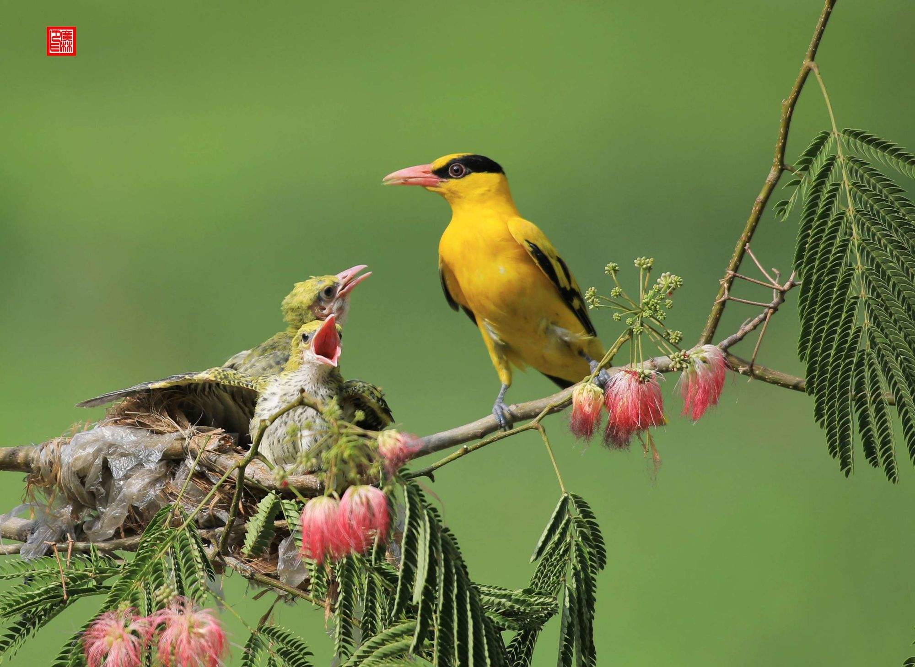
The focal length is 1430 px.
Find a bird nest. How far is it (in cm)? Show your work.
Pixel: (136, 479)
Edge pixels: (26, 482), (265, 490)
Span in the image = √((265 - 26)² + (490 - 482)²) = 239 px
True span ≈ 12.1 cm
Depth = focal length · true span / span in the image = 1430 · 12.1 / 239 = 72.4 cm
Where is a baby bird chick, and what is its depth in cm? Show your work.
Pixel: (289, 386)
Edge pixels: (272, 463), (331, 314)
Span in the image = √((331 - 272)² + (463 - 314)²) = 160 px
True span ≈ 8.2 cm
Depth = focal length · true span / span in the image = 1430 · 8.2 / 160 = 73.3 cm
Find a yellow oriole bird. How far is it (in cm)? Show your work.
Pixel: (506, 277)
Edge pixels: (440, 159), (569, 384)
Span in the image = √((569 - 440)² + (384 - 159)²) = 259 px
True span ≈ 14.7 cm
Depth = focal length · true span / span in the image = 1430 · 14.7 / 259 = 81.2 cm
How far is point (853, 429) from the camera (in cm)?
54.8
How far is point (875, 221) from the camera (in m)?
0.547
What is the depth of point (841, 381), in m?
0.550
